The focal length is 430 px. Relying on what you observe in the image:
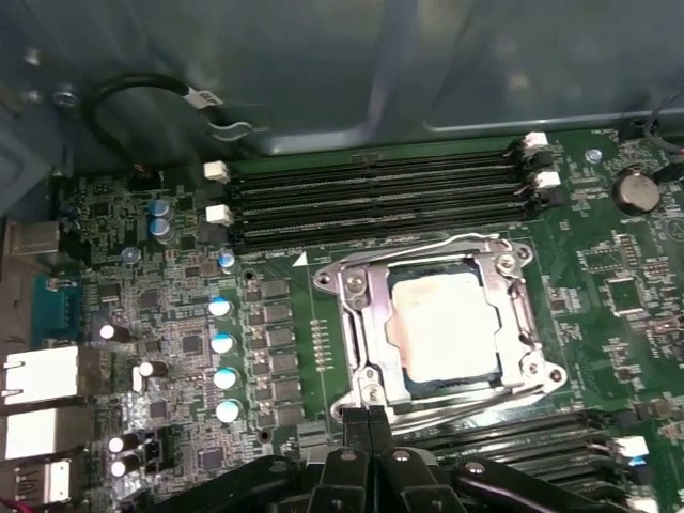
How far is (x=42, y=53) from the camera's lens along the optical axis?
12.6cm

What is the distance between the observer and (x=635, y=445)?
0.528ft

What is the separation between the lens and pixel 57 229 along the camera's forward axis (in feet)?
0.520

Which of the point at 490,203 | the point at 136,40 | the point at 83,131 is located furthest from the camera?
the point at 490,203

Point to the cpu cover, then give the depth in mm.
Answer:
(363, 310), 180 mm

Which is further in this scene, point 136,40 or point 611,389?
point 611,389

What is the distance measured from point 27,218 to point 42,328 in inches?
1.71

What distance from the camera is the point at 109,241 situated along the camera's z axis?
185 millimetres

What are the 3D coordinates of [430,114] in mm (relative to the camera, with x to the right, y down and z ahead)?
(41, -67, 193)

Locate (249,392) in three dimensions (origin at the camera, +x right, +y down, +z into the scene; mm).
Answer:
(-37, 54, 172)

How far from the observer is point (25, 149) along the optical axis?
12.9cm

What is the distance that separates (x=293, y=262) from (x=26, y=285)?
0.340 feet

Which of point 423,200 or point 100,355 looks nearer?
point 100,355

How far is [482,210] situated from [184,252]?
0.138 metres

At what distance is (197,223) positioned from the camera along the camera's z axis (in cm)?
19.0

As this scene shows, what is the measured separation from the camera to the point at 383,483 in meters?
0.104

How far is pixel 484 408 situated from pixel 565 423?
0.114 feet

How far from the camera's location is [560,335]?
18.9cm
